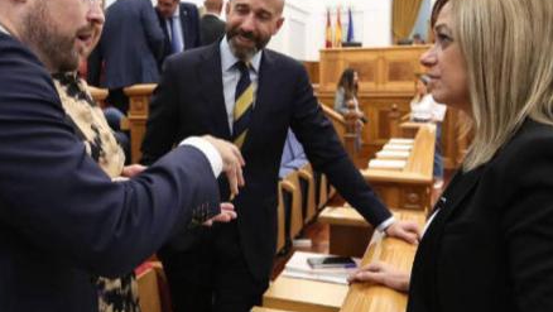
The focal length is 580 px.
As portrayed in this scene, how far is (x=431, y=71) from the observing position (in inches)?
45.4

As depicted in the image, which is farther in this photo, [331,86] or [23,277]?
[331,86]

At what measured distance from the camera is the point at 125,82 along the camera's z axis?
13.5 feet

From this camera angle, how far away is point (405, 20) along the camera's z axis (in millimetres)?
11909

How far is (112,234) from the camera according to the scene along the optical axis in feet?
2.61

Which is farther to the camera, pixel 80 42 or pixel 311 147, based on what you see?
pixel 311 147

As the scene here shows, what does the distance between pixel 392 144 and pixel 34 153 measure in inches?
157

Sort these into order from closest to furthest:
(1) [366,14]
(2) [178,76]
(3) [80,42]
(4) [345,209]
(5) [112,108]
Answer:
(3) [80,42]
(2) [178,76]
(4) [345,209]
(5) [112,108]
(1) [366,14]

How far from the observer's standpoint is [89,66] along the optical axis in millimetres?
4250

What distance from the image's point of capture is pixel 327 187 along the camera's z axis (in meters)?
5.78

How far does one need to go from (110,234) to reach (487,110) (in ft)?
2.09

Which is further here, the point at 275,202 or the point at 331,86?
the point at 331,86

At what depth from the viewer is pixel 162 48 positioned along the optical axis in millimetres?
4325

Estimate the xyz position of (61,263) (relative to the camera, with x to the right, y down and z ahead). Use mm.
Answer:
(-333, 166, 890)

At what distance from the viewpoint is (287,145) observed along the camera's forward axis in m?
5.09

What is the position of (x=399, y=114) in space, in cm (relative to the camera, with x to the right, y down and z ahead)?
(181, -62, 868)

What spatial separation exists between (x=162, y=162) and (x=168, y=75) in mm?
931

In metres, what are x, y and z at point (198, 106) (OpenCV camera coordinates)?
(-0.24, -0.15, 1.77)

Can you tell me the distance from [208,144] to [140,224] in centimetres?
22

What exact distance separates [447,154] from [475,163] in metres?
7.92

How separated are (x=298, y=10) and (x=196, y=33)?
22.2ft

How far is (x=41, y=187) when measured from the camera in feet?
2.45

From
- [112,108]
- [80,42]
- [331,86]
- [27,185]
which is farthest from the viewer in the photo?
[331,86]
